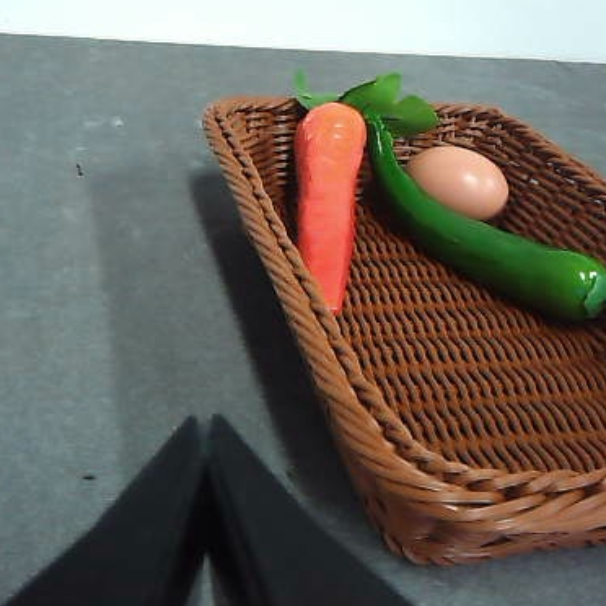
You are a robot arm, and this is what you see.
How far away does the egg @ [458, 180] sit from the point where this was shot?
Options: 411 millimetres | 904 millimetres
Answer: 411 millimetres
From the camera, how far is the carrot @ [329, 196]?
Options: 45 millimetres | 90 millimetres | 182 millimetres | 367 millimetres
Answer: 367 millimetres
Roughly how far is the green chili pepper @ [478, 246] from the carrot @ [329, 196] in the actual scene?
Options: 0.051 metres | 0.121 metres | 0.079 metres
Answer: 0.079 metres
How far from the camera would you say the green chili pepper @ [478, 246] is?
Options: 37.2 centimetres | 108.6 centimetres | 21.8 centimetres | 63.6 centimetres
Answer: 37.2 centimetres
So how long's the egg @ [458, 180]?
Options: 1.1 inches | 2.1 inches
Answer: 2.1 inches
